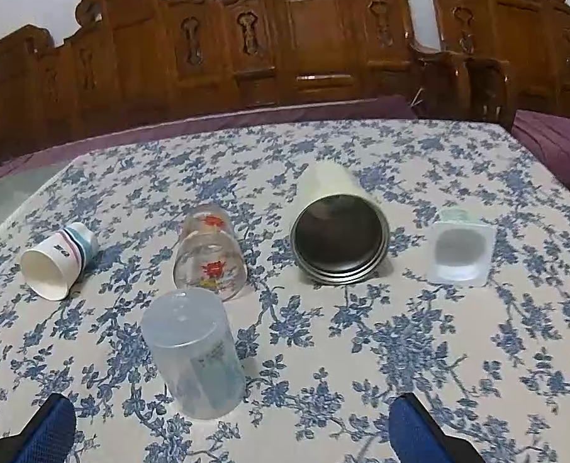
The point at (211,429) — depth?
Somewhere near 24.1 centimeters.
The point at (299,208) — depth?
Somewhere near 33.5 centimeters.
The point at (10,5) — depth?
Somewhere near 130.2 centimeters.
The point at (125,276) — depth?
Somewhere near 40.8 centimeters.
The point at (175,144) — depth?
Somewhere near 78.6 centimeters.
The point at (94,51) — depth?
Somewhere near 139.1 centimeters.
